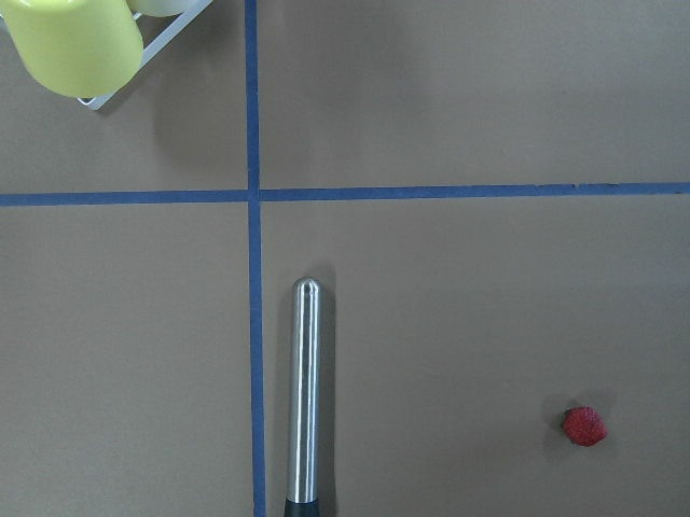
The image puts the strawberry at a depth of 388 mm.
In camera coordinates, the metal rod at (307,290) has a depth of 393 mm.
Width-wise, the strawberry comes in at 30 mm.
